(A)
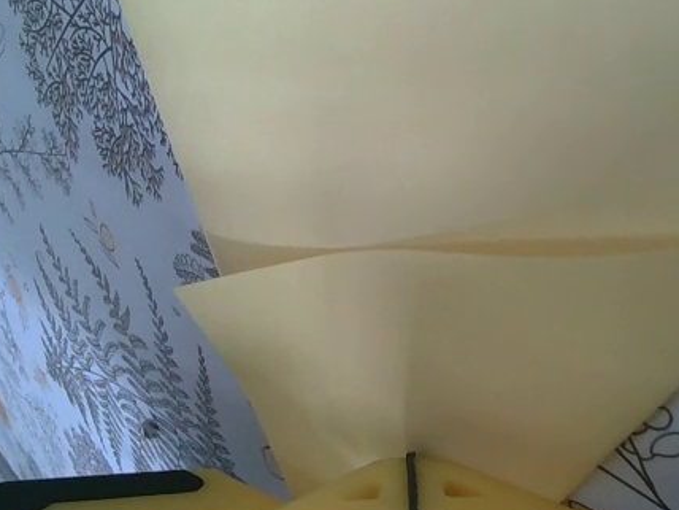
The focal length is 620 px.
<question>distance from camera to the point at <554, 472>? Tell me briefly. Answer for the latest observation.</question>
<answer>Depth: 72 mm.</answer>
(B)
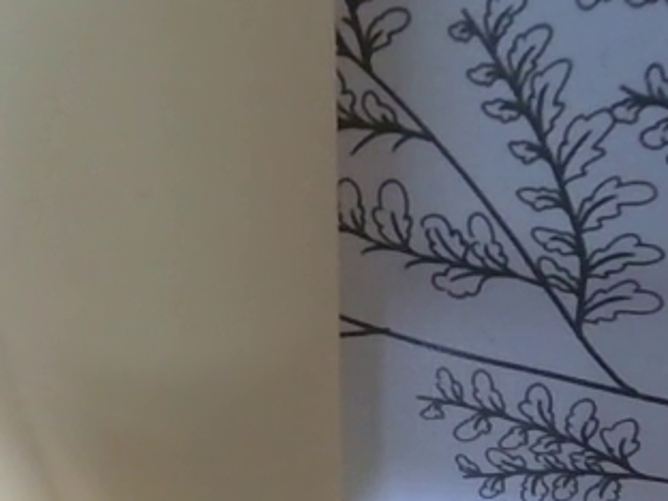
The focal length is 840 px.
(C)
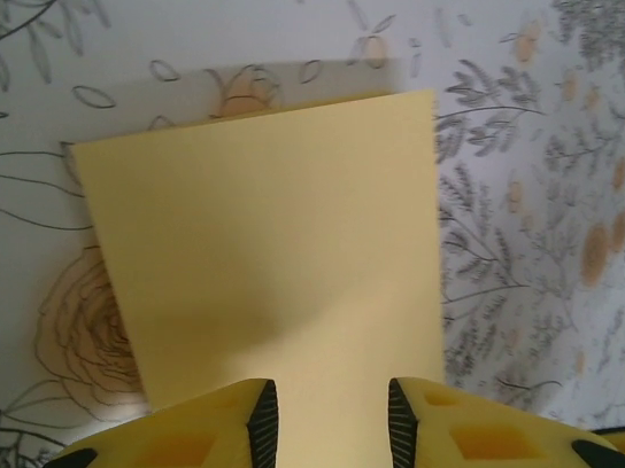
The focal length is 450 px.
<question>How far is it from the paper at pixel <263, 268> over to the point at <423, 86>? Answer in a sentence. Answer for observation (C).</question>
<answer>It's about 83 mm.</answer>
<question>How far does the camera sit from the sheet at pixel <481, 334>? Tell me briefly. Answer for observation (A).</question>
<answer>73 mm from the camera.</answer>
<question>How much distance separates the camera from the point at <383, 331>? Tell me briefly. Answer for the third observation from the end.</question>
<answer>Around 86 mm.</answer>
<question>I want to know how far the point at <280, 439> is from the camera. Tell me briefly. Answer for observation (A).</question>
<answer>About 121 mm.</answer>
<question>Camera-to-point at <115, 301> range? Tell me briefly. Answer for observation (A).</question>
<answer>Estimated at 176 mm.</answer>
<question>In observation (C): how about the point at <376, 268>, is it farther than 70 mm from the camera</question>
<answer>Yes</answer>
